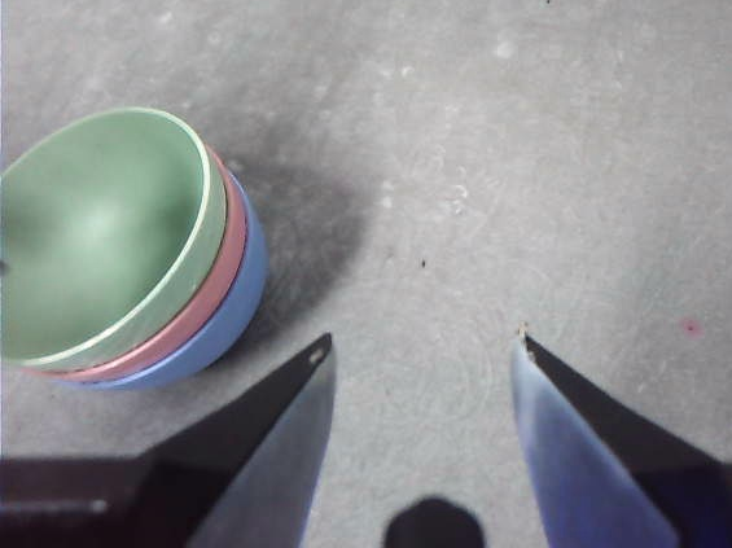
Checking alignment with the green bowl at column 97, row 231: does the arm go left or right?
Left.
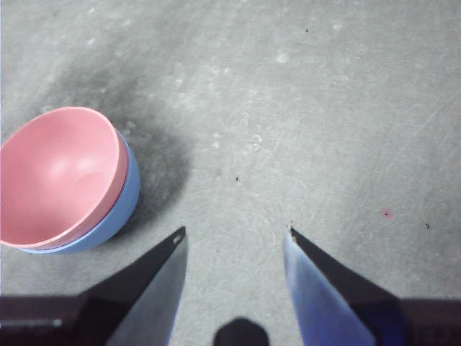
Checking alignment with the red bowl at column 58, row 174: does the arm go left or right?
Left.
